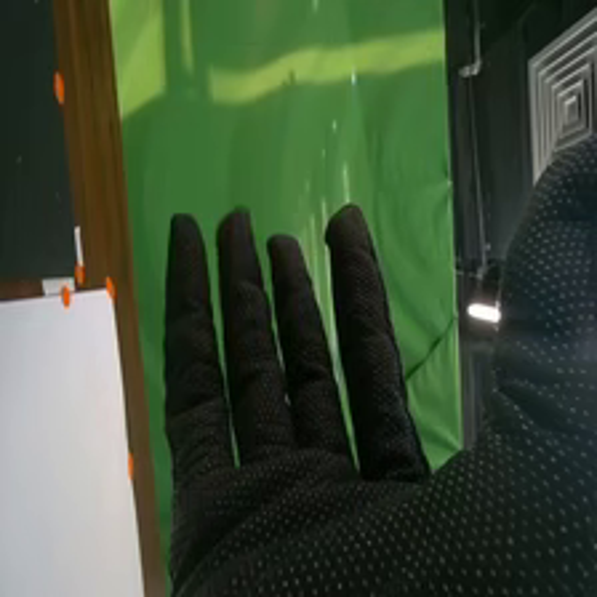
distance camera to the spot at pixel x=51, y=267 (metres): 0.310
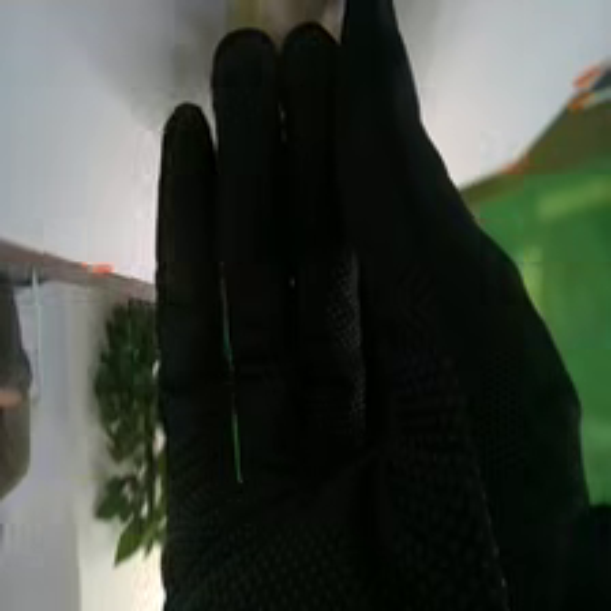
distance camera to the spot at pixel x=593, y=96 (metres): 0.189
